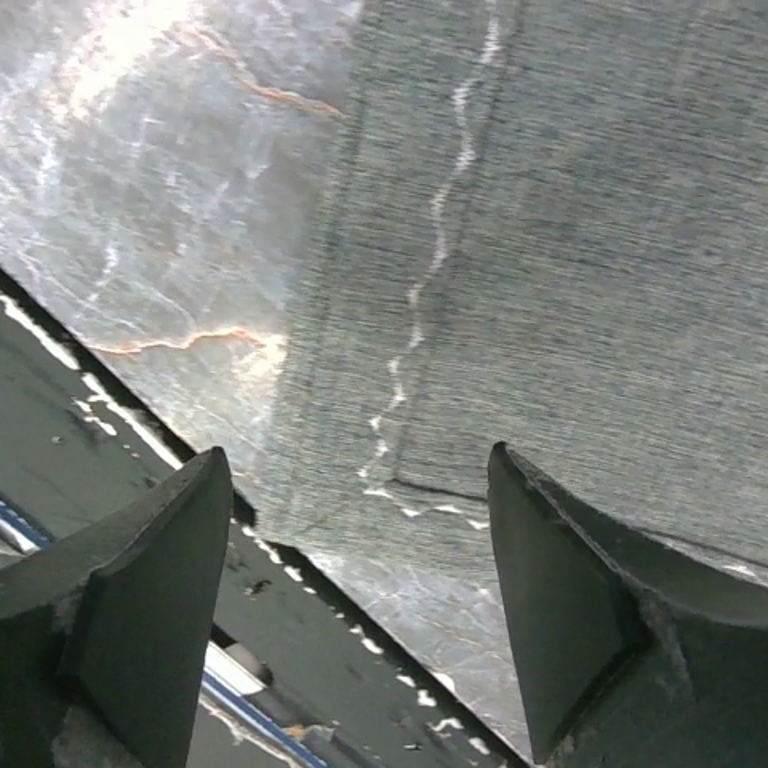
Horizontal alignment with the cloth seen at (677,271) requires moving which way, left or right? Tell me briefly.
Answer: Easy: right.
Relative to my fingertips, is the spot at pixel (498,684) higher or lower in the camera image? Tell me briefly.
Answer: In the camera image, the spot at pixel (498,684) appears lower than the fingertips.
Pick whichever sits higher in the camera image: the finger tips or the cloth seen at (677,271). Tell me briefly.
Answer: In the camera image, the cloth seen at (677,271) appears higher than the finger tips.
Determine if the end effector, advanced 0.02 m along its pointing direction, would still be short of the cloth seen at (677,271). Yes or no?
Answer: Yes
